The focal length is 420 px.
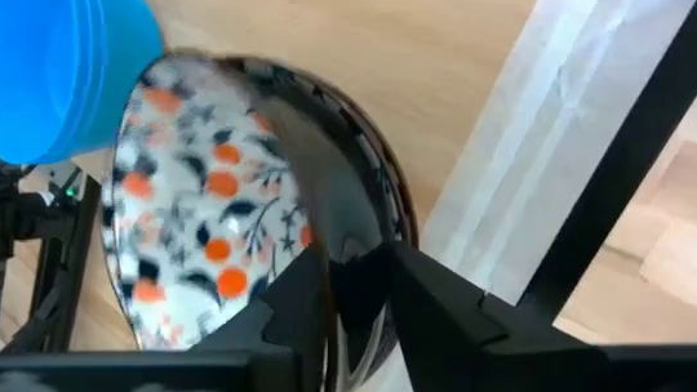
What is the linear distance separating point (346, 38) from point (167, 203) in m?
0.105

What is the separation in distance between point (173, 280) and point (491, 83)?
137 millimetres

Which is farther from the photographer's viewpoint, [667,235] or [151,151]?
[667,235]

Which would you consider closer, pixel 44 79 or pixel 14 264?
pixel 44 79

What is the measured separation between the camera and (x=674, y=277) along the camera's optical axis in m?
0.263

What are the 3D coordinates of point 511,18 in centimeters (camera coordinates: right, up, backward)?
(6.0, 6.5, -15.6)

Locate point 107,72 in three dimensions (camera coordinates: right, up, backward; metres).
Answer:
(-0.117, 0.060, -0.198)

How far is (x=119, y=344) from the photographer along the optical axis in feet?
1.704

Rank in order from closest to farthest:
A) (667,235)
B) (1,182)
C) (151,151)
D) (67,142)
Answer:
1. (151,151)
2. (67,142)
3. (667,235)
4. (1,182)

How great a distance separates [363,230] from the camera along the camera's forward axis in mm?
100

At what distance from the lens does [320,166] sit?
0.328 ft

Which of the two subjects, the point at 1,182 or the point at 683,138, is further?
the point at 1,182

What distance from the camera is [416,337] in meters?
0.092

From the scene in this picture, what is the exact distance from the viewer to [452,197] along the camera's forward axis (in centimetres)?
17.1

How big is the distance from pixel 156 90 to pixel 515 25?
0.128m

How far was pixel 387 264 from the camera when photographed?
4.06 inches

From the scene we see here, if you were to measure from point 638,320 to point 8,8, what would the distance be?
0.424 m

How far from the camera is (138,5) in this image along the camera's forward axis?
0.219 m

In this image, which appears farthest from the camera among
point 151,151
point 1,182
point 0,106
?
point 1,182

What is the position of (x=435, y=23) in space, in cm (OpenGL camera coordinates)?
(3.5, 6.9, -16.9)

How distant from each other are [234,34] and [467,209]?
0.146m

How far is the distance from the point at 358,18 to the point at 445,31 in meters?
0.040

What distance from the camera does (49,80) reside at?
24.7cm
